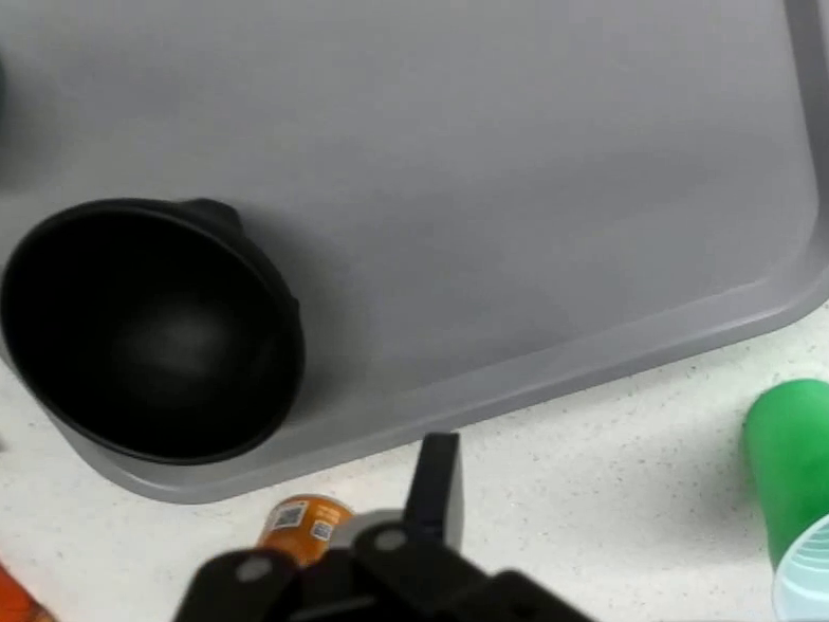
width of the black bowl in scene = 122 millimeters.
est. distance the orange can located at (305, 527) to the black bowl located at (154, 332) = 127 millimeters.
